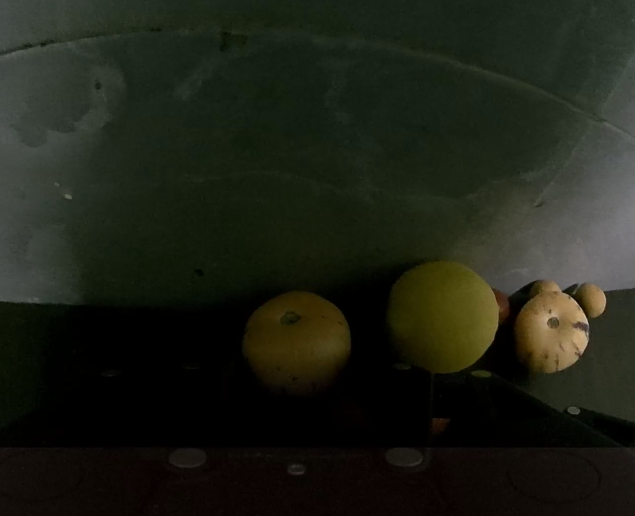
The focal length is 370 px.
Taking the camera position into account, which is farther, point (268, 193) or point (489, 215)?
point (489, 215)

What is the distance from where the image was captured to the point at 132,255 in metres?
0.14

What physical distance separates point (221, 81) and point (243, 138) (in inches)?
0.77

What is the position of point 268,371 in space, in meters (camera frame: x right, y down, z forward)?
(-0.017, 0.040, 0.124)

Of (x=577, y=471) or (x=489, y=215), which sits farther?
(x=489, y=215)

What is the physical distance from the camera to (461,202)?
135mm

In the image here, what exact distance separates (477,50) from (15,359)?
236 mm

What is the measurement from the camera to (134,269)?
14.3cm

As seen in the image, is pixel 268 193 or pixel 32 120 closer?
pixel 32 120

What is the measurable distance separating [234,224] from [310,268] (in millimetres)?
44

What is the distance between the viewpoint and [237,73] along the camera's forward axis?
0.275 ft

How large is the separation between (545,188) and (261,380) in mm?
138

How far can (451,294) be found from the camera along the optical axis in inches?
5.99

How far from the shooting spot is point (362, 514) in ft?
0.15

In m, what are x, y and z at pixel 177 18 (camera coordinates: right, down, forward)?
(-0.032, -0.056, 0.068)

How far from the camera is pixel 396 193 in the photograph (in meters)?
0.13

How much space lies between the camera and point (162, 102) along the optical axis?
0.281 ft
